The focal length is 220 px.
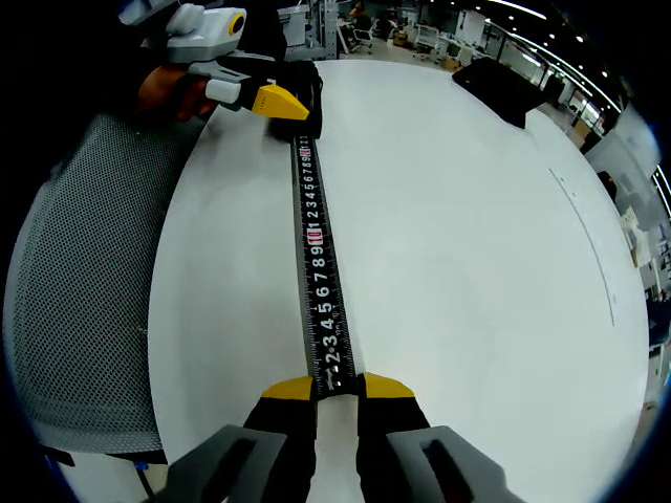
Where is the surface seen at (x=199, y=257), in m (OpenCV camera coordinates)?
(-0.112, -0.007, 0.157)

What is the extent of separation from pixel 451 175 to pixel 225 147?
0.837ft

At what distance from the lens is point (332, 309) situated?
122mm

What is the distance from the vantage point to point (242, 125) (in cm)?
22.9

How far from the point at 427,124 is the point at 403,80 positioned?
18.2cm

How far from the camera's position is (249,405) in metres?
0.117

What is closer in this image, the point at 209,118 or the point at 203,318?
the point at 203,318

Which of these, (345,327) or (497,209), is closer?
(345,327)

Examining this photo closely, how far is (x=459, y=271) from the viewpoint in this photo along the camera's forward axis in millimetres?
155

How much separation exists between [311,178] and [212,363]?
16.1 cm

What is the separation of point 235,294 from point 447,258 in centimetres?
16.1

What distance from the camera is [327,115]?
0.231 metres

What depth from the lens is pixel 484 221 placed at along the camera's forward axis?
174mm

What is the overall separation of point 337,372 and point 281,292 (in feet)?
0.219

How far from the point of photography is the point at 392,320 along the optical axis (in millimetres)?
141

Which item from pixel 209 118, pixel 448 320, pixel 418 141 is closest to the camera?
pixel 448 320

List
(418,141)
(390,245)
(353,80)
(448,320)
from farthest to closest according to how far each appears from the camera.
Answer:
(353,80) > (418,141) > (390,245) > (448,320)

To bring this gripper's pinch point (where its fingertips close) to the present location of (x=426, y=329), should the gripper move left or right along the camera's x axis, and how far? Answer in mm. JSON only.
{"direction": "right", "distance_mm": 56}

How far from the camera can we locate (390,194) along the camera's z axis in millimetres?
181

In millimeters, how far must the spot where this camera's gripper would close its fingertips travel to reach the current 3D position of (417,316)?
60

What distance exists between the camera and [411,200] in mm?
179

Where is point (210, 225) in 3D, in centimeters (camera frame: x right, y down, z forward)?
(-11.0, -3.5, 16.8)

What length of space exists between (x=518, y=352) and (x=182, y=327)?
269 millimetres

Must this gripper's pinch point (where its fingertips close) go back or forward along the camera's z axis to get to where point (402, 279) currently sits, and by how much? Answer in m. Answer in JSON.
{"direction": "forward", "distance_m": 0.026}

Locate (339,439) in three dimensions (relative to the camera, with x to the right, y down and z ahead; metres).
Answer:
(0.001, 0.111, 0.110)

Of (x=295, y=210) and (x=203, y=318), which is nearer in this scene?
(x=203, y=318)

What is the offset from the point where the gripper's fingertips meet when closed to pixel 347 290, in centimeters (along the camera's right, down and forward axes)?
(0.3, -4.5, 2.3)
